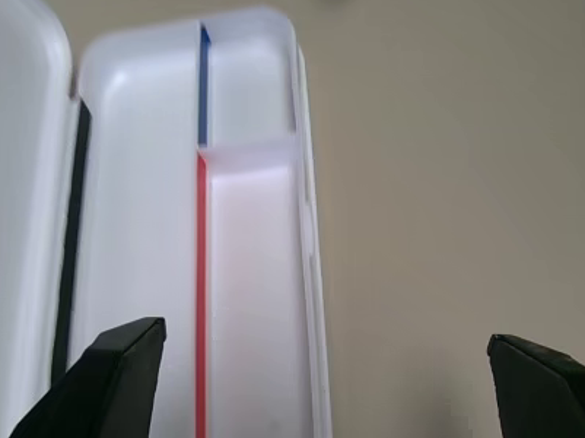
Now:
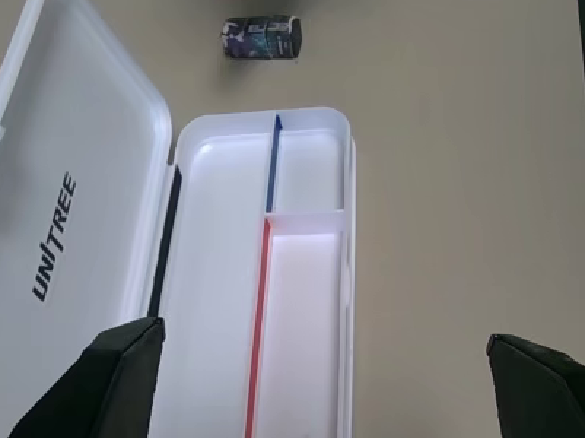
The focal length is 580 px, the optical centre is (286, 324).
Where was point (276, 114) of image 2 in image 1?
[201, 24]
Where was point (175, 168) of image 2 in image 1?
[80, 103]
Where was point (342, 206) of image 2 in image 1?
[293, 131]
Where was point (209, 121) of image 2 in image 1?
[119, 41]
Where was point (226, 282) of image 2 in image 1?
[158, 240]
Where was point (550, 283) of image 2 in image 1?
[561, 202]
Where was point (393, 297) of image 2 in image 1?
[367, 238]
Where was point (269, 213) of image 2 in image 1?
[203, 149]
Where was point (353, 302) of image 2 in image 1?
[319, 250]
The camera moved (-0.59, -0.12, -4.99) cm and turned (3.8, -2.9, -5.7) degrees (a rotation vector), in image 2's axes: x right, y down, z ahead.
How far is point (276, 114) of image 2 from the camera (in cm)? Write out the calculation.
Same point in image 1: (201, 24)
Lens distortion: small
Without the rotation = (201, 24) rotated by (-3.8, 2.9, 5.7) degrees = (260, 67)
Parallax in y = 67 - 114 = -47 px
Pixels from centre = 67 - 324 = -257 px
Depth = (focal length * move down - pixels from centre * move ahead) / parallax = (580 * (-0.12) - (-257) * (-4.99)) / (-47) = (-69.6 - 1282.43) / (-47) = -1352.03 / (-47) = 28.8 cm
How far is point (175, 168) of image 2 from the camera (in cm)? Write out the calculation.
Same point in image 1: (80, 103)
Lens distortion: small
Without the rotation = (80, 103) rotated by (-3.8, 2.9, 5.7) degrees = (137, 132)
Parallax in x = 137 - 175 = -38 px
Pixels from centre = 137 - 286 = -149 px
Depth = (focal length * move right - pixels from centre * move ahead) / parallax = (580 * (-0.59) - (-149) * (-4.99)) / (-38) = (-342.2 - 743.51) / (-38) = -1085.71 / (-38) = 28.6 cm
